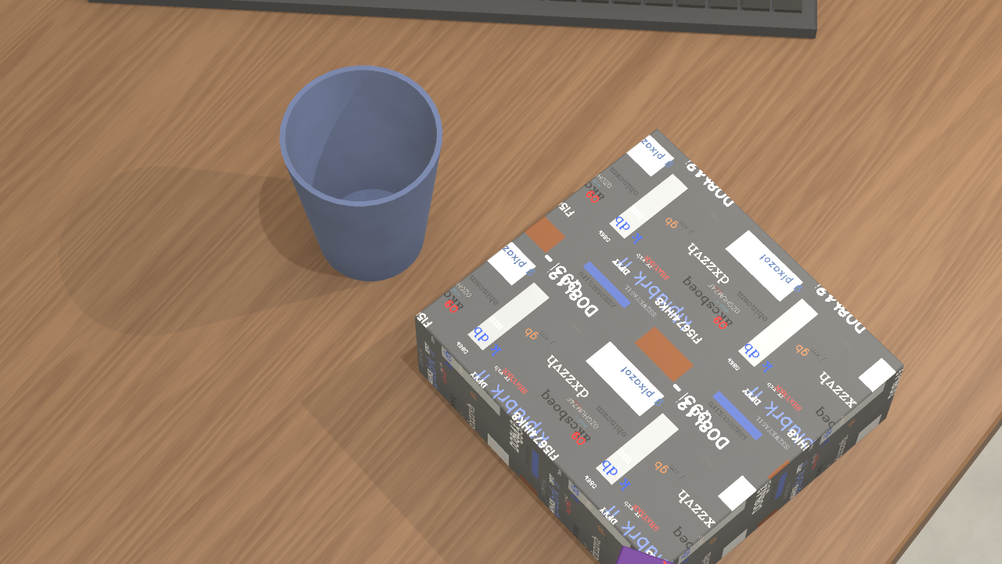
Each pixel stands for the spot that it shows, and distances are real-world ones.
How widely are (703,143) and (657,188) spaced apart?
0.104 m

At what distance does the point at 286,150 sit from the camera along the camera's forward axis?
127.8cm

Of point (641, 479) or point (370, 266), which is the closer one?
point (641, 479)

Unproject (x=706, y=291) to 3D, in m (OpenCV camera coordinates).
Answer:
(0.109, 0.005, 1.287)

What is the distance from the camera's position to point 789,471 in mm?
1258

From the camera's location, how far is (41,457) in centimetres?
132.1

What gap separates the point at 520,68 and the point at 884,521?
0.345m

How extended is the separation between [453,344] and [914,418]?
0.262m

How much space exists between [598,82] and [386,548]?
314 mm

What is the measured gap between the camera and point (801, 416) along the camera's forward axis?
1.254 meters

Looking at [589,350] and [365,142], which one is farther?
[365,142]

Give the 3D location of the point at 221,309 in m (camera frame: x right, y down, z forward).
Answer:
(-0.157, 0.016, 1.361)

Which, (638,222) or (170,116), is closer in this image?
(638,222)

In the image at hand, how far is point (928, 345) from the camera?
1.350 m

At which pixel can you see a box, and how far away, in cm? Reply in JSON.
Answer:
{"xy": [655, 363], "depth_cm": 126.8}

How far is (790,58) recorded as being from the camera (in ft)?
4.708

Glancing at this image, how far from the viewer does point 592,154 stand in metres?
1.406

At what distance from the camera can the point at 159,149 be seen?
1408mm
